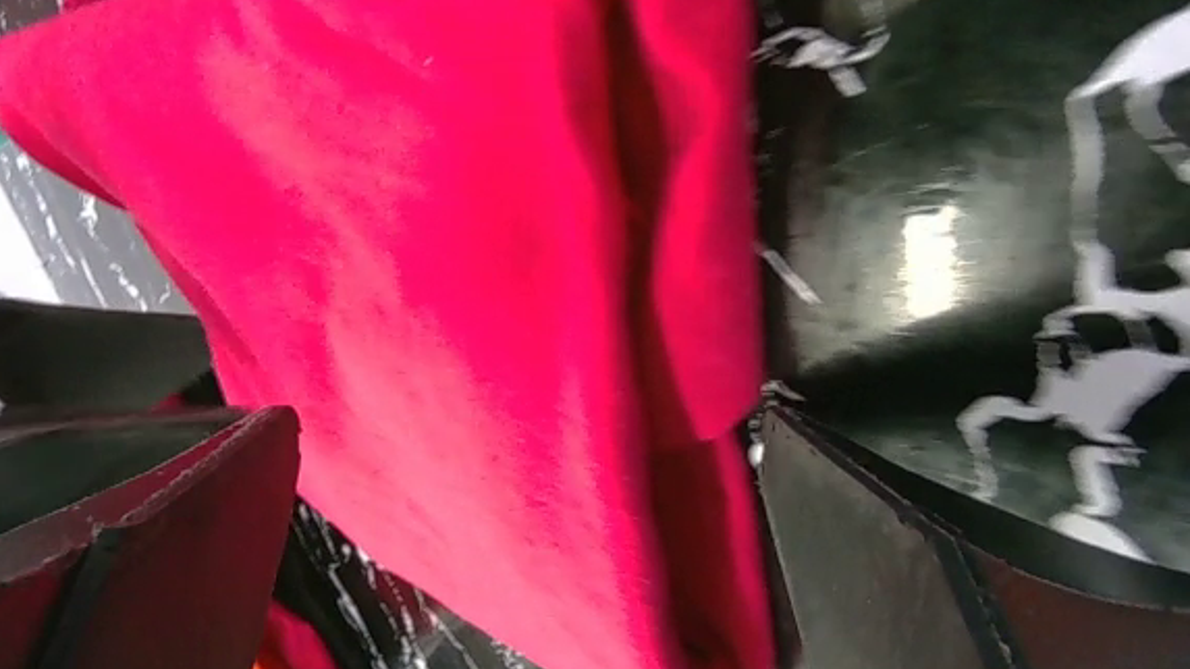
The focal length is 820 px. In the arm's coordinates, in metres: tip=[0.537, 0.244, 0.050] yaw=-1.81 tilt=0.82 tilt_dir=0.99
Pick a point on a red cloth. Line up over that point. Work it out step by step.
Red cloth: at (416, 119)
Spot straight below the gripper: (526, 418)
Error right in the picture: about -0.032 m
Error up in the picture: about 0.048 m
Picture right, in the arm's axes = (cos(yaw), sin(yaw)) = (cos(-1.81), sin(-1.81)) = (-0.237, -0.972)
Picture up, in the arm's axes = (-sin(yaw), cos(yaw)) = (0.972, -0.237)
Move = error right * picture right + error up * picture up = -0.032 * (-0.237, -0.972) + 0.048 * (0.972, -0.237) = (0.054, 0.020) m
Target = tip + move = (0.537, 0.244) + (0.054, 0.020) = (0.591, 0.264) m
Distance to move = sqrt(0.054^2 + 0.020^2) = 0.058 m
Lined up before the move (within 0.02 m)? 0.058 >= 0.02, so no
